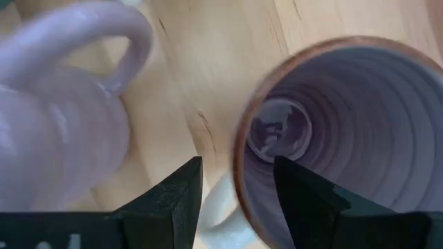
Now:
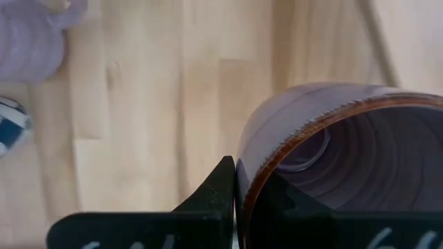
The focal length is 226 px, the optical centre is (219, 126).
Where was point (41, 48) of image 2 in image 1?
[104, 132]
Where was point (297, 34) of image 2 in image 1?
out of view
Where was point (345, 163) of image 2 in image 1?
moved
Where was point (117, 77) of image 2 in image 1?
[207, 134]
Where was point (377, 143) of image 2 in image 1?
moved
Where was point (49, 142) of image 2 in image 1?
out of view
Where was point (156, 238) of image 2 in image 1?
on the gripper
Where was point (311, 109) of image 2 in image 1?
moved
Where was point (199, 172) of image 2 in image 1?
hidden
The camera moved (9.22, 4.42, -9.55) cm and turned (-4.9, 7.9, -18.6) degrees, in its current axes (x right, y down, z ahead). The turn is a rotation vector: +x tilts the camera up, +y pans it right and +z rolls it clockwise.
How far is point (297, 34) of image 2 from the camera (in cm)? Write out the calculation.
Same point in image 1: out of view, so can't triangulate
Depth by eye ~ 29.0 cm
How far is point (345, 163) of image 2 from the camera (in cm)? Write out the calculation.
Same point in image 1: it moved, so can't triangulate
Depth by eye ~ 13.4 cm
